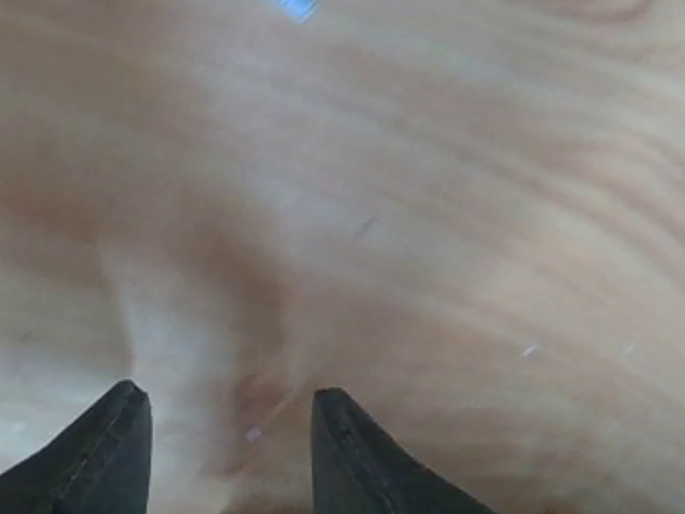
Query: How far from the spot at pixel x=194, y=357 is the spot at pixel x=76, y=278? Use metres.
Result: About 0.028 metres
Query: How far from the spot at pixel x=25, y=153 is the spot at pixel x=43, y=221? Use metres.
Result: About 0.012 metres
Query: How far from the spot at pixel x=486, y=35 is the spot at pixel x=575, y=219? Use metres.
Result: About 0.044 metres
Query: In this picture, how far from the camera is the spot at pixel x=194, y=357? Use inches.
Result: About 6.2 inches
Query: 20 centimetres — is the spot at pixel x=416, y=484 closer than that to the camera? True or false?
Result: True
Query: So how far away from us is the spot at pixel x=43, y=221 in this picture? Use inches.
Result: About 5.2 inches
